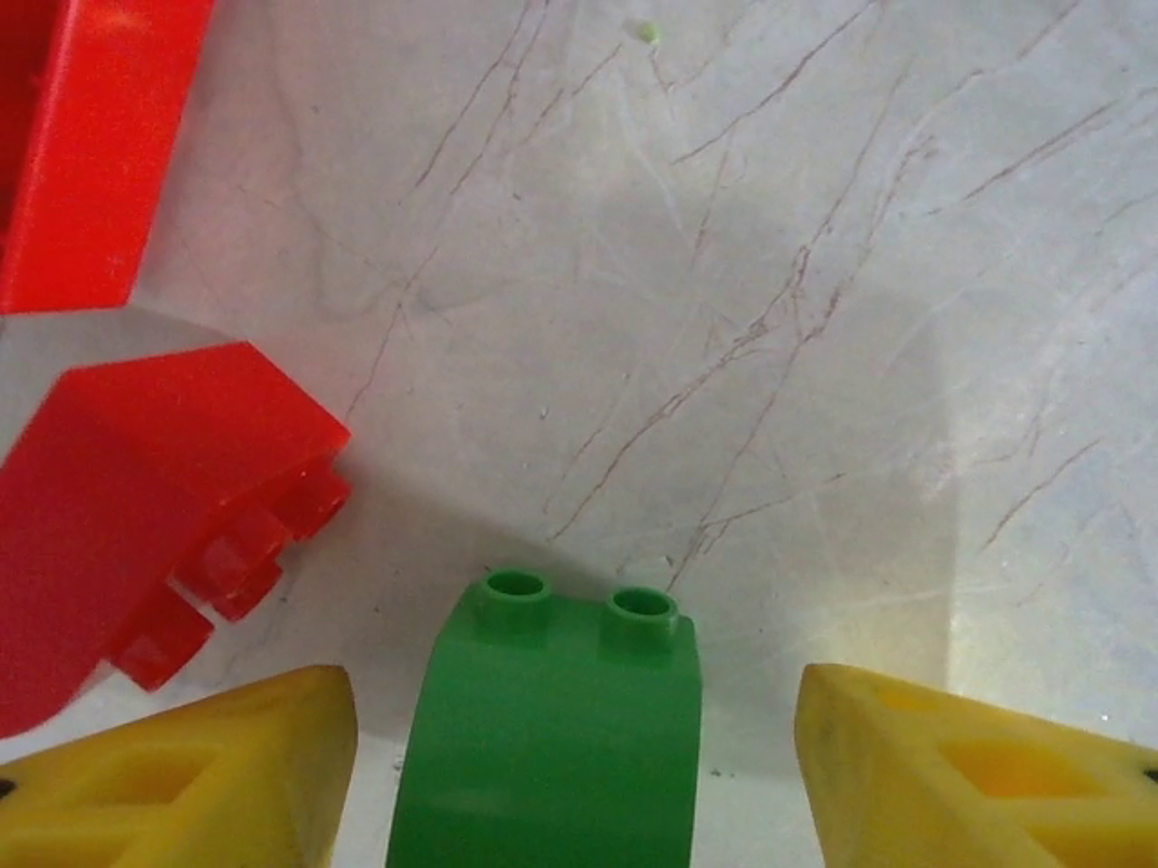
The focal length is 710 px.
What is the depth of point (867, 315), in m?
0.085
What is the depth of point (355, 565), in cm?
10.0
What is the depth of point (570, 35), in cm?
8.2
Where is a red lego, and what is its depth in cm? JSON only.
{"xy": [158, 480], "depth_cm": 6.6}
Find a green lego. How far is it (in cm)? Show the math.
Pixel: (552, 754)
Edge pixels: (417, 717), (698, 735)
Size in pixels = sqrt((698 - 417)**2 + (735 - 717)**2) = 282 px
True size ~ 3.0 cm
Depth = focal length * true size / size in pixels = 710 * 3.0 / 282 = 7.6 cm
